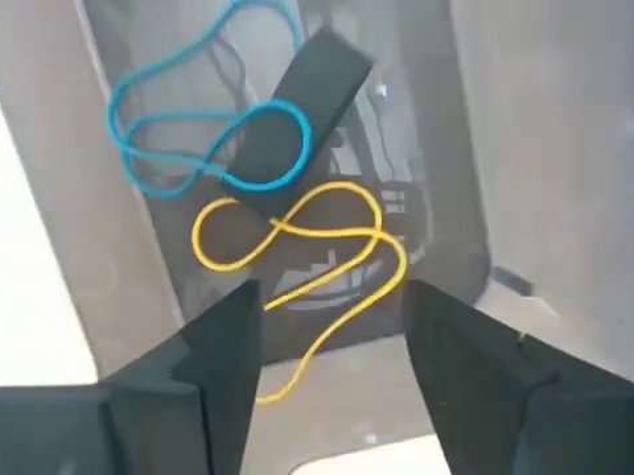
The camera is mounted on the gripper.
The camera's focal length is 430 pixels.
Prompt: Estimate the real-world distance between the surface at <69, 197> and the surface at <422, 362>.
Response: 13.3 cm.

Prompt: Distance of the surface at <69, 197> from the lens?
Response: 15.0 cm.

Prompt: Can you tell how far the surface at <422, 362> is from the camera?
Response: 9.4 cm.

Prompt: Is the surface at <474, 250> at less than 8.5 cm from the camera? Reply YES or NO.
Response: NO.

